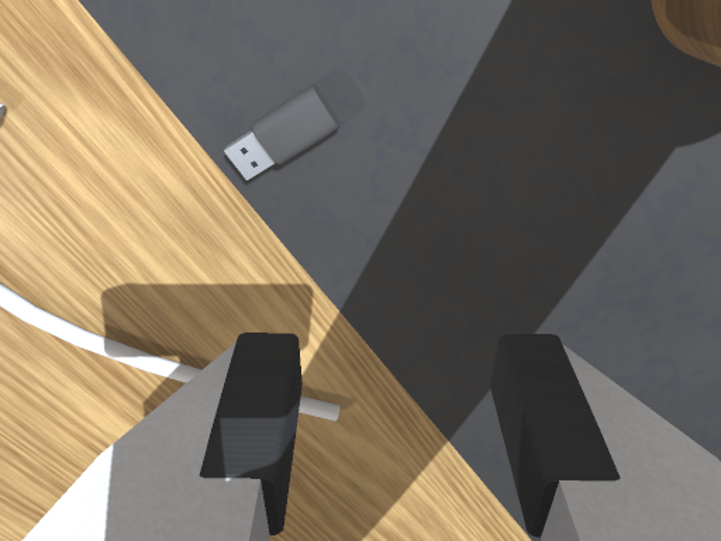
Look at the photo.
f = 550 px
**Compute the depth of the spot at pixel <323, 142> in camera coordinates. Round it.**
18 cm.

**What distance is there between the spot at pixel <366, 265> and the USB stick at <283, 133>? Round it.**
6 cm.

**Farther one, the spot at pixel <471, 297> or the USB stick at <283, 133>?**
The spot at pixel <471, 297>.

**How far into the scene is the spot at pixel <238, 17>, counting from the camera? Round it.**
16 cm.

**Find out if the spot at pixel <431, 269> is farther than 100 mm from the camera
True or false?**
True.

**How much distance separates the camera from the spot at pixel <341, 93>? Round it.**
17 cm.

